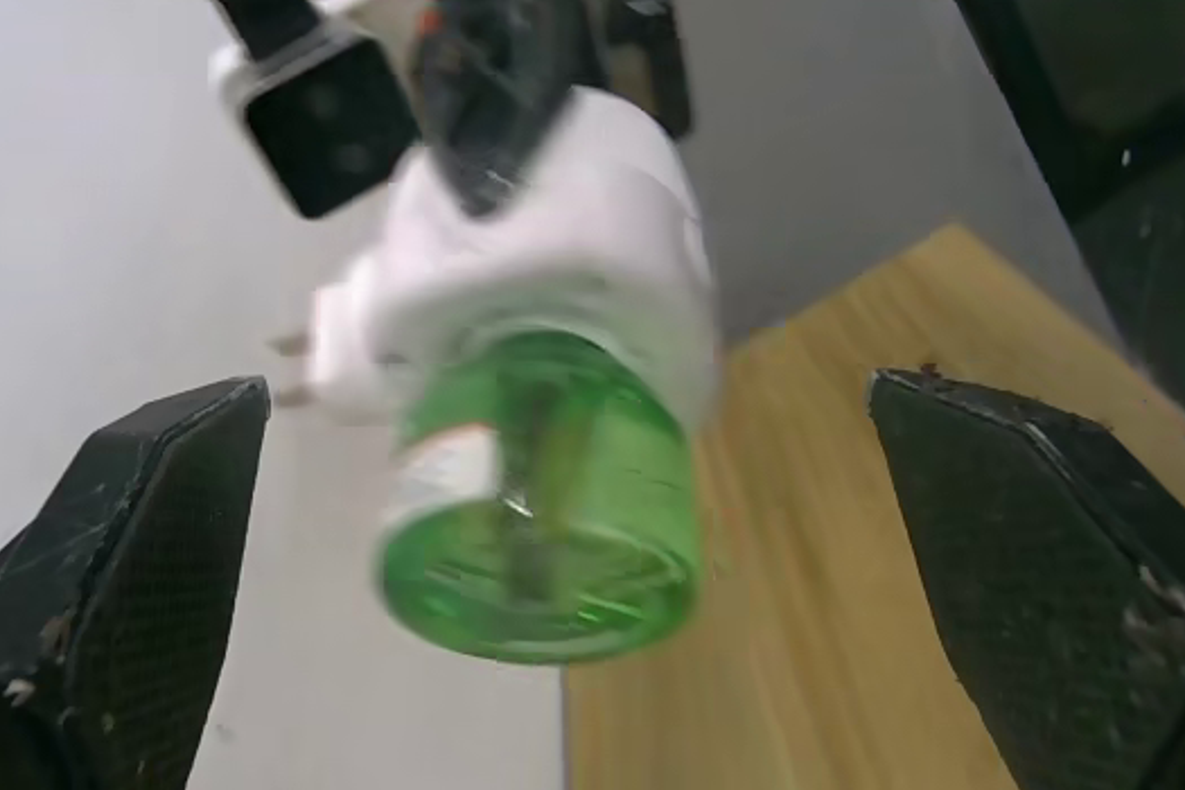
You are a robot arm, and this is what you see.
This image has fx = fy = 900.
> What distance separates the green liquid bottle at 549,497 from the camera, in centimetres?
It's 10.8 centimetres away.
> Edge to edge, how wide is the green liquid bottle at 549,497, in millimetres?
Close to 39 millimetres.
